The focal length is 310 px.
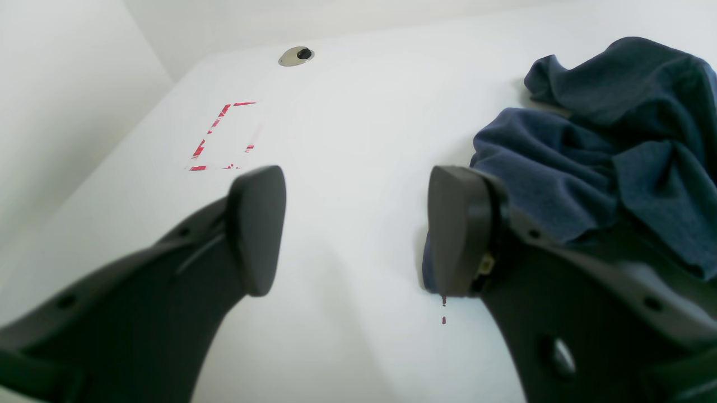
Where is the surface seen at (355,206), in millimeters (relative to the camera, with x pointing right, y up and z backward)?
(-8, -2, -291)

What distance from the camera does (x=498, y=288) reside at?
0.275ft

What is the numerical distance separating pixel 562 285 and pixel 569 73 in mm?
317

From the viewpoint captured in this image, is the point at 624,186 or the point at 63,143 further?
the point at 63,143

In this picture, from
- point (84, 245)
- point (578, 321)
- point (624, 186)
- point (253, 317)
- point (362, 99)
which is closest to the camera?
point (578, 321)

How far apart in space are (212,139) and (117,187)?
12.5 cm

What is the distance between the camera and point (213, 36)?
680mm

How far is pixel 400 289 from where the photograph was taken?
22.8 centimetres

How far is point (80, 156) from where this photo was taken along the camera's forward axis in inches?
22.65

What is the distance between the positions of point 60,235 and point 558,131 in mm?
492

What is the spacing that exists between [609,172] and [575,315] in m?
0.176

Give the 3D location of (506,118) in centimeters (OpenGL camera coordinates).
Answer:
(10.8, 6.5, -23.0)

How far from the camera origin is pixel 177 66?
2.435 ft

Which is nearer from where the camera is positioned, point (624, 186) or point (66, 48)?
point (624, 186)

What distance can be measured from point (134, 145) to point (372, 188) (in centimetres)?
36.8

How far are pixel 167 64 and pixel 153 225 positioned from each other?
0.616m

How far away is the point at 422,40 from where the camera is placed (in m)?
0.529

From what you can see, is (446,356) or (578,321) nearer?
(578,321)

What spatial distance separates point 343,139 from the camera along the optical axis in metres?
0.366

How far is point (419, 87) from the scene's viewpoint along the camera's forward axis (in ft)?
1.367

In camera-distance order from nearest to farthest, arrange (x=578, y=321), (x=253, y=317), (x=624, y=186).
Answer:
(x=578, y=321) → (x=624, y=186) → (x=253, y=317)

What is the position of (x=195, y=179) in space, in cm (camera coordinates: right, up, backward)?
(-20.0, 3.0, -35.9)

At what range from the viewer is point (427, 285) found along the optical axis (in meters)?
0.222
